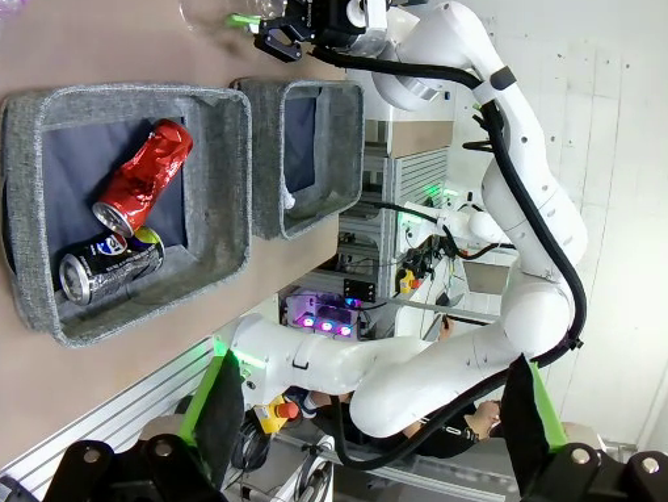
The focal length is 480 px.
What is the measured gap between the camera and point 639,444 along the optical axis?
11.154 feet

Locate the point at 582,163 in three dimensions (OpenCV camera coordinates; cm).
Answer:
(176.4, -62.4, 305.0)

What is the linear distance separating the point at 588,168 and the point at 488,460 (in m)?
2.143

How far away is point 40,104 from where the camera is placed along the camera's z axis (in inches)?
11.68

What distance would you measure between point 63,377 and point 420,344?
65.3cm

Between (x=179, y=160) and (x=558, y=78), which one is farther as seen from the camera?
(x=558, y=78)

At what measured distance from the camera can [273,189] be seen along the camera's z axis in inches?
24.83

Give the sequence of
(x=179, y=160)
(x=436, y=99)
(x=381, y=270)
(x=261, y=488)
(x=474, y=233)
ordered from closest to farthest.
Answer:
(x=179, y=160) < (x=261, y=488) < (x=474, y=233) < (x=381, y=270) < (x=436, y=99)

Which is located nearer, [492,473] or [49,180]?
[49,180]

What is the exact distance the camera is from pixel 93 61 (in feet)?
1.352

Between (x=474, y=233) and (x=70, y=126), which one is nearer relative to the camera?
(x=70, y=126)

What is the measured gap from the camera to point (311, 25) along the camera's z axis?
22.69 inches

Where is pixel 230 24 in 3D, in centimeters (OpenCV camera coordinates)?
(-13.1, -28.1, 53.9)

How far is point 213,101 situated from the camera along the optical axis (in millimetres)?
538

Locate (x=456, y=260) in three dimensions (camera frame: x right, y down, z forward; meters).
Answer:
(0.684, 0.055, 2.620)

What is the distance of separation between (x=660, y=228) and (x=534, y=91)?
1.366m

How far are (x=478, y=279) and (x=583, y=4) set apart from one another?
2043 mm

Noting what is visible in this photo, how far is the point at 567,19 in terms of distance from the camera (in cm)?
274.9

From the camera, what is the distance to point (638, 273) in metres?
3.081

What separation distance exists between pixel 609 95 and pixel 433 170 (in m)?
1.590

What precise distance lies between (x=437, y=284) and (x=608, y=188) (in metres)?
1.679

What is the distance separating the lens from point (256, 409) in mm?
1036

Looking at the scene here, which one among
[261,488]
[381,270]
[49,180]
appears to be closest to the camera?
[49,180]
